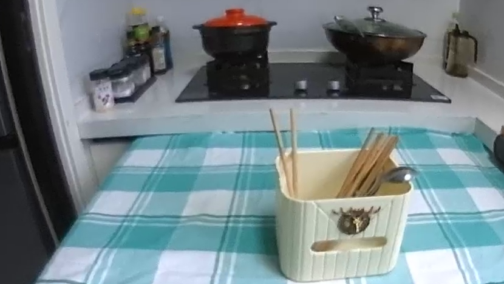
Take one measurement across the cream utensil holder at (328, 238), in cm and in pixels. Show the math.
Actual span ≈ 15.9 cm
Edge pixels: (275, 216), (407, 214)
Span in pixels = sqrt((407 - 275)^2 + (216 - 214)^2) = 132 px
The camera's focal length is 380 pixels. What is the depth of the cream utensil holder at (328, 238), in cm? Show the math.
Depth = focal length * actual span / span in pixels = 380 * 15.9 / 132 = 45.8 cm
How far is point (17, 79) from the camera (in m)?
0.779
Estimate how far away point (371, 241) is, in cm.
43.5
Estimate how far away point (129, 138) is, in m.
0.924
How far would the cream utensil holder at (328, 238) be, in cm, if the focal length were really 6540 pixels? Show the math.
Depth = focal length * actual span / span in pixels = 6540 * 15.9 / 132 = 787.8 cm
